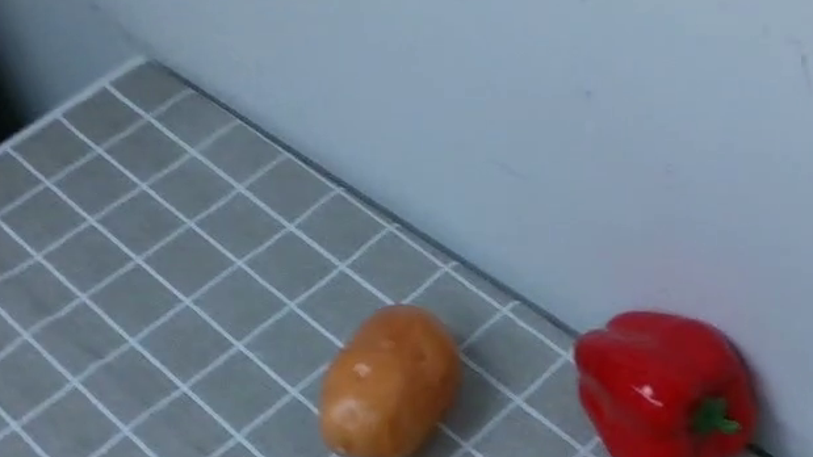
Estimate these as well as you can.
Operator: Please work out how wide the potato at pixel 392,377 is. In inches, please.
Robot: Around 3.3 in.
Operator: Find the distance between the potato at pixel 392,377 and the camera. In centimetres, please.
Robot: Around 59.6 cm.
